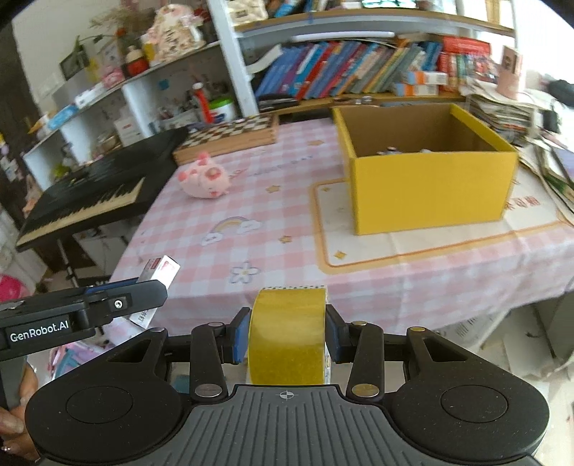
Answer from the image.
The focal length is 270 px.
Operator: Please report the distance between the lens and pixel (x=271, y=34). Answer in inches. Digits only.
Robot: 29.0
Operator: Looking at this photo, what's the depth of pixel (x=298, y=379), in inches? Digits only.
Robot: 4.4
Operator: If I'm looking through this camera, how far away is pixel (x=273, y=295), in inches? Digits only.
Robot: 5.5
Operator: distance camera pixel (x=381, y=207)
Answer in inches. Digits only.
Robot: 12.7
Operator: How far does pixel (x=478, y=59) lie from the point of view of this shot, in inches? Digits only.
Robot: 21.7
Operator: For this image, determine the depth of pixel (x=201, y=277). Answer in inches. Digits only.
Robot: 14.4
Operator: In this picture, how far from the camera is pixel (x=380, y=72), in inches? Digits only.
Robot: 26.7
Operator: How far apart, point to point, are pixel (x=298, y=379) and pixel (x=271, y=34), in inches? Digits only.
Robot: 40.8
